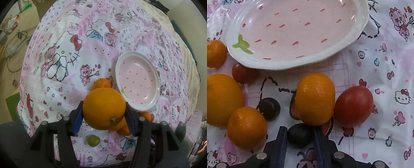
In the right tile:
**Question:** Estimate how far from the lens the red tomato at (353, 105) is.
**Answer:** 10 cm.

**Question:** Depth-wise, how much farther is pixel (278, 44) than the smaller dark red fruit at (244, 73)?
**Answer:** 3 cm.

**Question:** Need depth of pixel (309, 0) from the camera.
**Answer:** 20 cm.

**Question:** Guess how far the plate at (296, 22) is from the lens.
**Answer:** 18 cm.

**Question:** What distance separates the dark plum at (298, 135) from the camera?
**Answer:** 11 cm.

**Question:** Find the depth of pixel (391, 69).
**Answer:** 13 cm.

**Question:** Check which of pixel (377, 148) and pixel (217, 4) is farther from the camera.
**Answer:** Pixel (217, 4).

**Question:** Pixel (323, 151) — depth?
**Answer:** 8 cm.

